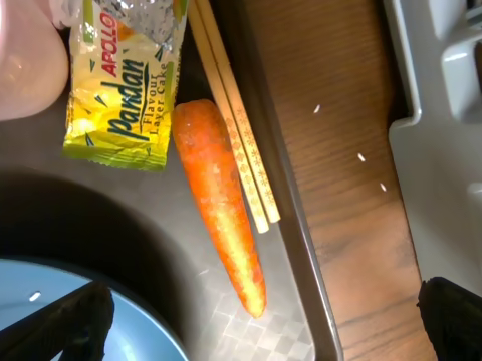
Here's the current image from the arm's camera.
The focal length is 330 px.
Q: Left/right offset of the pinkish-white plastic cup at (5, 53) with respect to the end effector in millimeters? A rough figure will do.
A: left: 84 mm
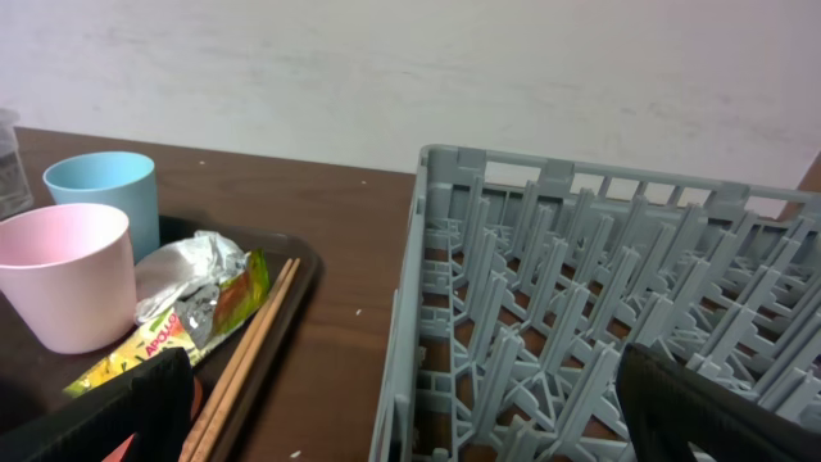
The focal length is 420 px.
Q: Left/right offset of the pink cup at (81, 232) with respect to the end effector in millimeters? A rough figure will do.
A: left: 227 mm
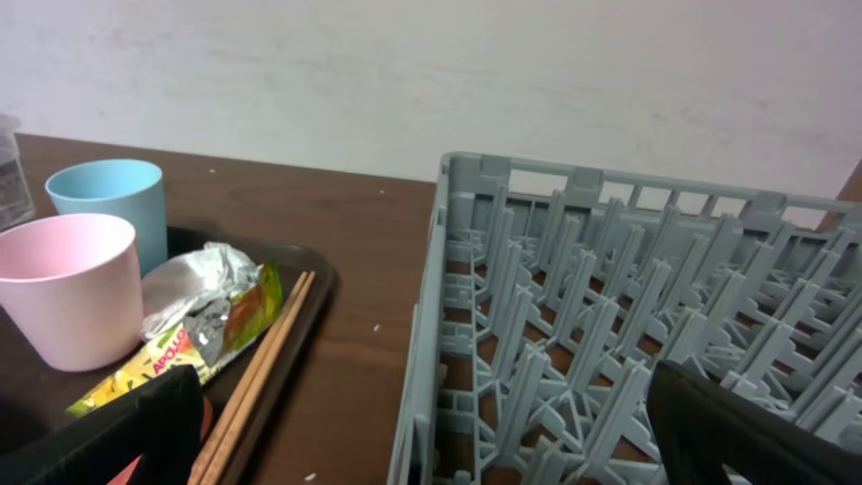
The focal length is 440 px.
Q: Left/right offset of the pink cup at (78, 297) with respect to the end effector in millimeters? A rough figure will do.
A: left: 195 mm
